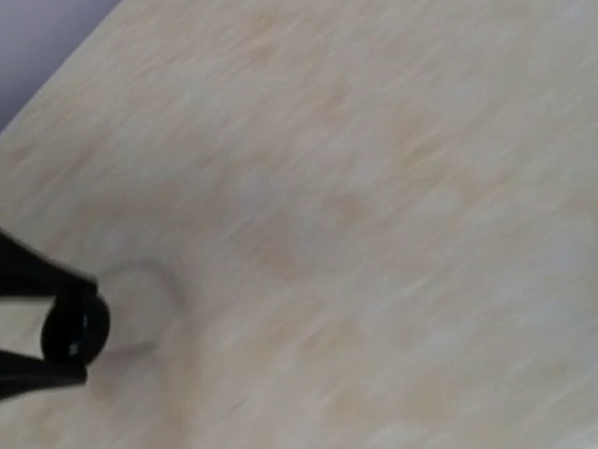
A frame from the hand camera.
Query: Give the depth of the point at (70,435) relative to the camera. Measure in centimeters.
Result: Around 42 centimetres.
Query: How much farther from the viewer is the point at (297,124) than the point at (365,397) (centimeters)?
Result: Around 15 centimetres.
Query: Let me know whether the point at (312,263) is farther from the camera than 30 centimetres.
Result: Yes.
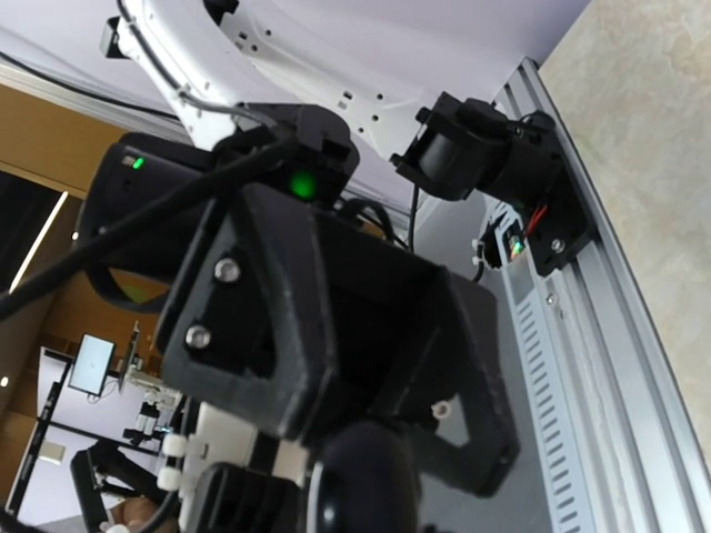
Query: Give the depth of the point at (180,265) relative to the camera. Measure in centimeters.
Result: Around 24 centimetres.
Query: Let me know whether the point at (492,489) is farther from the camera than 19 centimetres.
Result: No.
